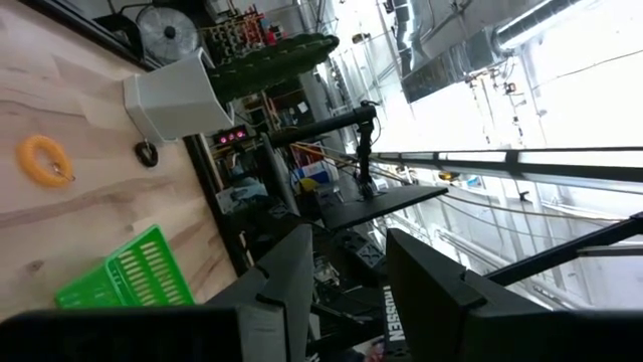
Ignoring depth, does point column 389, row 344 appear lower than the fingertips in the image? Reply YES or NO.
YES

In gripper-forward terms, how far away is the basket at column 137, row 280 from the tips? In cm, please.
21.4

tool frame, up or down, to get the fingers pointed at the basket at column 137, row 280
down

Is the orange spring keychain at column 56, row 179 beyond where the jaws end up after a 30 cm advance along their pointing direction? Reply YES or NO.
NO

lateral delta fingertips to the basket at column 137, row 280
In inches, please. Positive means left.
+8.9

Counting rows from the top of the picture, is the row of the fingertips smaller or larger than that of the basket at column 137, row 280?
smaller

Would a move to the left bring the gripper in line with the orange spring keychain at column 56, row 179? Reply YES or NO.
YES

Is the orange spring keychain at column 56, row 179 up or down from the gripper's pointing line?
down

